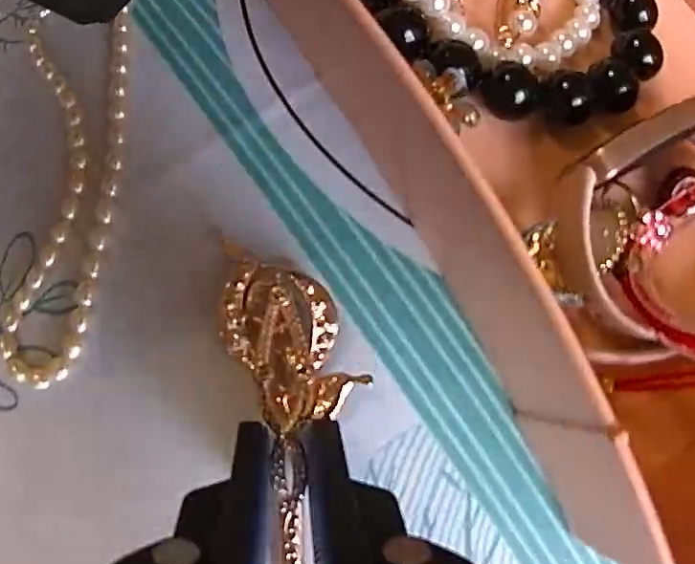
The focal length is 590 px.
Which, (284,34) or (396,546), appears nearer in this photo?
(396,546)

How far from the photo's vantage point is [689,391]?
0.13 meters

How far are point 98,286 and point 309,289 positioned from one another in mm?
51

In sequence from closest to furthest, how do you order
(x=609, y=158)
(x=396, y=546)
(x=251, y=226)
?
(x=396, y=546), (x=609, y=158), (x=251, y=226)

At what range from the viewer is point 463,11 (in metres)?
0.15

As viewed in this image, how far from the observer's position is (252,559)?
7.8 centimetres

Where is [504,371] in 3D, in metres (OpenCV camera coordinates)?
(0.035, 0.020, 0.127)

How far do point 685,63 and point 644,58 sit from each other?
0.096ft

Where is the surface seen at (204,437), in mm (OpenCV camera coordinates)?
(-32, 36, 129)

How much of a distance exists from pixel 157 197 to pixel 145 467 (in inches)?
2.58

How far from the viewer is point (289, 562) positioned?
12.2cm

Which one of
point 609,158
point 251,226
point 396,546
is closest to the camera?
point 396,546

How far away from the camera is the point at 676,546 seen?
92 millimetres

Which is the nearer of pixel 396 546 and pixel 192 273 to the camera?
pixel 396 546

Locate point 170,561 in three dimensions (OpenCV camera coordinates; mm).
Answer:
(-24, 39, 72)

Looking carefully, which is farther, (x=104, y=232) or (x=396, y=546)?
(x=104, y=232)

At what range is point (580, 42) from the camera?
0.14 metres

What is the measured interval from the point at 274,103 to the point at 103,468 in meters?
0.10

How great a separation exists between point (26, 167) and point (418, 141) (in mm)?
103

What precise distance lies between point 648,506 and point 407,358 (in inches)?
2.59

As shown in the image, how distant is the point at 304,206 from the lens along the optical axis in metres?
0.14

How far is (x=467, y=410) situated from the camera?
133 millimetres

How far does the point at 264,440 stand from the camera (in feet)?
0.36
